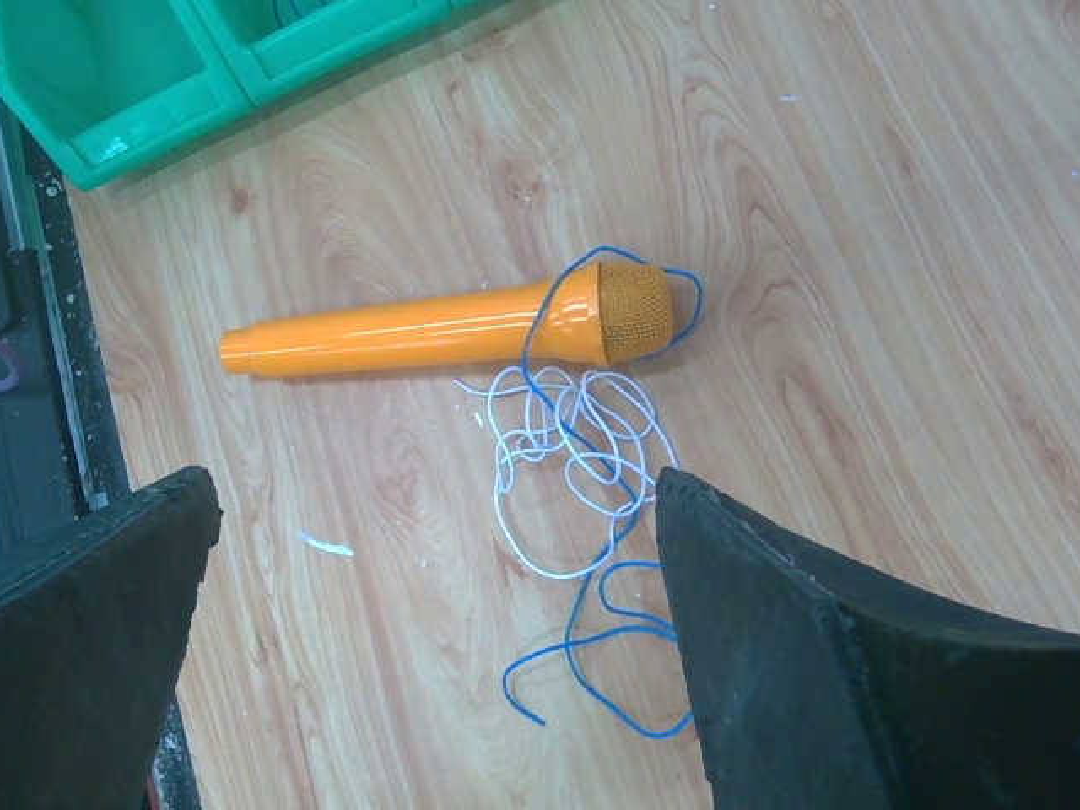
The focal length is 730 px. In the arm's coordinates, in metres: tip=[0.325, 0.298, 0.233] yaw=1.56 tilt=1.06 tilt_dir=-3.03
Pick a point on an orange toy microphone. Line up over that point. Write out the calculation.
Orange toy microphone: pixel (604, 324)
Going straight down, the gripper lands at: (546, 507)
Gap right in the image ≈ 0.033 m
Gap up in the image ≈ 0.078 m
Image right, in the arm's axes = (cos(yaw), sin(yaw)) = (cos(1.56), sin(1.56)) = (0.011, 1.000)
Image up, in the arm's axes = (-sin(yaw), cos(yaw)) = (-1.000, 0.011)
Move = gap right × image right + gap up × image up = 0.033 × (0.011, 1.000) + 0.078 × (-1.000, 0.011) = (-0.078, 0.034) m
Target = tip + move = (0.325, 0.298) + (-0.078, 0.034) = (0.247, 0.332) m
Distance to move = √((-0.078)² + 0.034²) = 0.085 m
Lined up already (within 0.02 m)? 0.085 ≥ 0.02, so no
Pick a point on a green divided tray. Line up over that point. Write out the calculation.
Green divided tray: pixel (124, 75)
Going straight down, the gripper lands at: (546, 507)
Gap right in the image ≈ -0.266 m
Gap up in the image ≈ 0.278 m
Image right, in the arm's axes = (cos(yaw), sin(yaw)) = (cos(1.56), sin(1.56)) = (0.011, 1.000)
Image up, in the arm's axes = (-sin(yaw), cos(yaw)) = (-1.000, 0.011)
Move = gap right × image right + gap up × image up = -0.266 × (0.011, 1.000) + 0.278 × (-1.000, 0.011) = (-0.281, -0.263) m
Target = tip + move = (0.325, 0.298) + (-0.281, -0.263) = (0.044, 0.035) m
Distance to move = √((-0.281)² + (-0.263)²) = 0.385 m
Lined up already (within 0.02 m)? 0.385 ≥ 0.02, so no
